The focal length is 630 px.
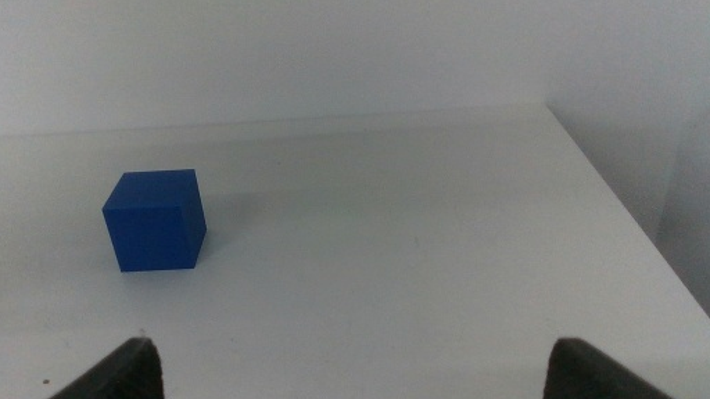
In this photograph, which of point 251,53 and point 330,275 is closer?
point 330,275

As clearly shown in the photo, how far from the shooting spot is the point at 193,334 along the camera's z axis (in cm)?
36.1

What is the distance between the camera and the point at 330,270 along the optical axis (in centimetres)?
41.2

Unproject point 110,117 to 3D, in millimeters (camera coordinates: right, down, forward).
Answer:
(-246, -83, 618)

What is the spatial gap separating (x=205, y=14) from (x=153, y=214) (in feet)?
0.843

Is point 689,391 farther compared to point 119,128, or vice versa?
point 119,128

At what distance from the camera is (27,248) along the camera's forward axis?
446mm

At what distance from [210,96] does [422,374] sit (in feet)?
1.275

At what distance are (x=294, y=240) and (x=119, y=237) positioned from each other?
0.392 ft

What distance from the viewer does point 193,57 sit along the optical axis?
595mm

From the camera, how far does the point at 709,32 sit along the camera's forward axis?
0.610 metres

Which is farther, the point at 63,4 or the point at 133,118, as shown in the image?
the point at 133,118

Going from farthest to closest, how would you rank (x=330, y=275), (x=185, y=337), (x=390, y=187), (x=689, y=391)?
1. (x=390, y=187)
2. (x=330, y=275)
3. (x=185, y=337)
4. (x=689, y=391)

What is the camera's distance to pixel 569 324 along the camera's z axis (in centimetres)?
36.1

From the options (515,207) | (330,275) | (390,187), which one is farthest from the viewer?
(390,187)

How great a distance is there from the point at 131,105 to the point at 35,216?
170 millimetres

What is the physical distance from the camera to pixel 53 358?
345 millimetres

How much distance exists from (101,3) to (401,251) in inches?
14.32

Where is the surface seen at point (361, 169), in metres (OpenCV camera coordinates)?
(0.005, -0.026, 0.540)

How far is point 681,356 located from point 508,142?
0.277 metres

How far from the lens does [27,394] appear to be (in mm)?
321

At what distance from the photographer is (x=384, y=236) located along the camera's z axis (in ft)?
1.469

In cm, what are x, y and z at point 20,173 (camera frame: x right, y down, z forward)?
(-30.4, -2.4, 55.3)
